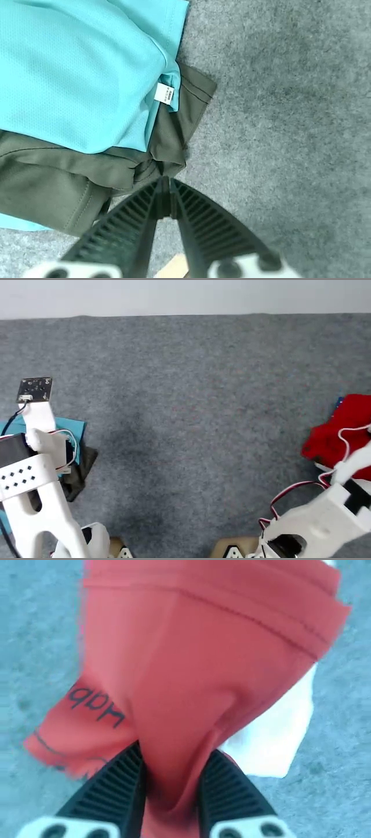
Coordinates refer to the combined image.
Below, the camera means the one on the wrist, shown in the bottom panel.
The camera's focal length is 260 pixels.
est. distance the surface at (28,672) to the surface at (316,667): 24.8 centimeters
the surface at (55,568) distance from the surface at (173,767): 19.3 centimeters
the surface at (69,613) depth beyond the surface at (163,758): 10.0 centimeters
